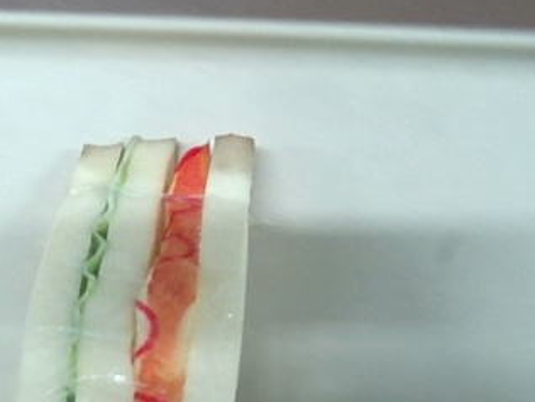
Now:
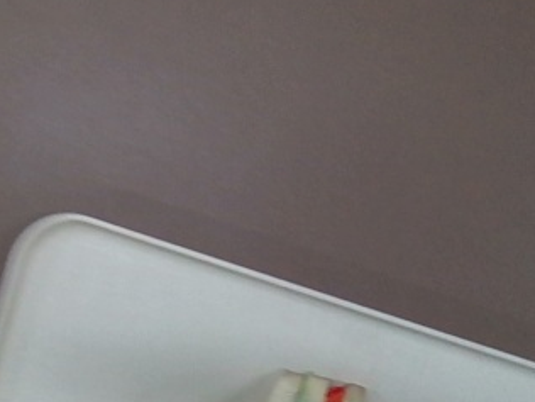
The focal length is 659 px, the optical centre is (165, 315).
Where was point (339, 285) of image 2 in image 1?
[236, 8]
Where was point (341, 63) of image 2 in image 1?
out of view
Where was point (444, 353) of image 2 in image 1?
[467, 83]
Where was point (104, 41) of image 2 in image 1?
out of view
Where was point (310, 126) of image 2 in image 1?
out of view
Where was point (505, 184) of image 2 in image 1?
out of view
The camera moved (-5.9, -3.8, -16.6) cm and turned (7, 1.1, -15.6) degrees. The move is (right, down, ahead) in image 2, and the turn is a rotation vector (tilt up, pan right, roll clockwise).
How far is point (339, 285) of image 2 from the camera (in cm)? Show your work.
In image 1: (236, 8)
Lens distortion: small
Without the rotation = (236, 8) rotated by (-7, -1.1, 15.6) degrees = (286, 128)
Shift in y = 128 − 285 = -157 px
Pixels from centre = 128 − 315 = -187 px
Depth = (focal length × move down − pixels from centre × move ahead) / shift = (659 × (-3.8) − (-187) × (-16.6)) / (-157) = (-2504.2 − 3104.2) / (-157) = -5608.4 / (-157) = 35.7 cm
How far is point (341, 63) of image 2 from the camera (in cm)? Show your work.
In image 1: out of view, so can't triangulate
Estimated depth ≈ 34.4 cm
